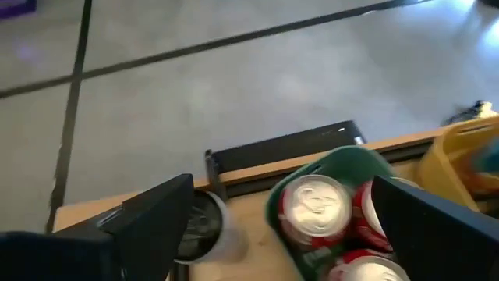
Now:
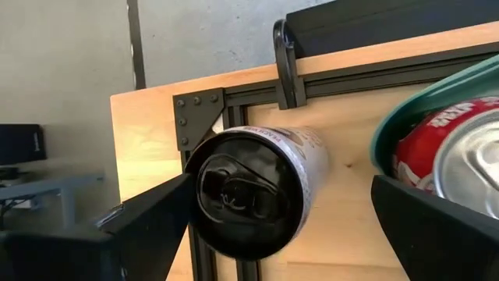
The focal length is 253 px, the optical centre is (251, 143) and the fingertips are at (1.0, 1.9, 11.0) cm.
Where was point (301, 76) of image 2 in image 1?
[223, 183]
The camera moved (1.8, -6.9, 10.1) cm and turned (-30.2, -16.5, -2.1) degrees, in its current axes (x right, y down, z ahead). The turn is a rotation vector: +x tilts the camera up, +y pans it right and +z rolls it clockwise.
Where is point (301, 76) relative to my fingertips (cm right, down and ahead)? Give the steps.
Match in image 1: (223, 183)
Lens distortion: small
With the camera's turn undone = (223, 183) rotated by (30.2, 16.5, 2.1) degrees = (300, 44)
Disparity in y = 44 - 76 = -32 px
Pixels from centre = 44 - 143 = -99 px
Depth = (focal length * move down - pixels from centre * move ahead) / disparity = (253 * (-6.9) - (-99) * 10.1) / (-32) = (-1745.7 - (-999.9)) / (-32) = -745.8 / (-32) = 23.3 cm
Right of the camera = (x - centre x) * depth / focal length = (301 - 251) * 23.3 / 253 = 4.6 cm
Down from the camera = (y - centre y) * depth / focal length = (76 - 143) * 23.3 / 253 = -6.2 cm
Offset = (right, down, depth) - fingertips = (4.6, -6.2, 23.3) - (1.0, 1.9, 11.0) = (3.6, -8.1, 12.3) cm
If I closed now, would that point be between the fingertips? no
